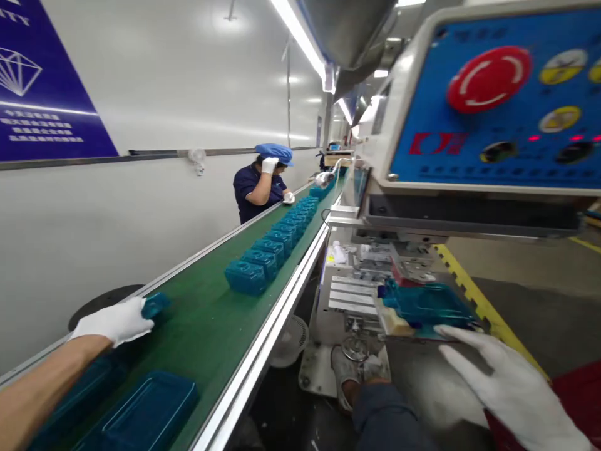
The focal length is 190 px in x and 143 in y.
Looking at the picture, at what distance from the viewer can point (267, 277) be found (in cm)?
55.9

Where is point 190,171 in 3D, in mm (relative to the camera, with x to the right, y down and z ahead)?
(-890, -582, 1567)

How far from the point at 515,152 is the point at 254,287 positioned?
1.826ft

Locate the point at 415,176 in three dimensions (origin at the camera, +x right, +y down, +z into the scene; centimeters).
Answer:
(10.5, -6.0, 17.9)

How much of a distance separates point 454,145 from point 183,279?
754 millimetres

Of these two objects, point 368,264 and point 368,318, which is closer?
point 368,318

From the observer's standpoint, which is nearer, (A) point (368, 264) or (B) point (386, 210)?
(B) point (386, 210)

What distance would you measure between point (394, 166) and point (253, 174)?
120.8 centimetres

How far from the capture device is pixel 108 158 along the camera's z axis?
1.16 metres

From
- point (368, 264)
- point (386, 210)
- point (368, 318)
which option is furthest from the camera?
point (368, 264)

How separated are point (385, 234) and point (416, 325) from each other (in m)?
0.22

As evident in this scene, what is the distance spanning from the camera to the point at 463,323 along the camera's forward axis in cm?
34.9

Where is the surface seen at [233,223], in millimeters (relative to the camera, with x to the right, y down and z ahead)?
(-750, -22, 2167)

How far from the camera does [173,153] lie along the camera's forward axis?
5.020 ft

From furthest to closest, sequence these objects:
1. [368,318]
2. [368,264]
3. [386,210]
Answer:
[368,264] → [368,318] → [386,210]

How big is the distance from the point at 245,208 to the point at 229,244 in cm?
63.2

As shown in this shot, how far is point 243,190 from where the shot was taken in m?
1.22

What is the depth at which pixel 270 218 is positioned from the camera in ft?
3.88

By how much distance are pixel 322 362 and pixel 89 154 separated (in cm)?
191.3

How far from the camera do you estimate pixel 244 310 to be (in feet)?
1.66

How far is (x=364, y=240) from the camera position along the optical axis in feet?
1.67

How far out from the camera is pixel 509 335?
1275 millimetres
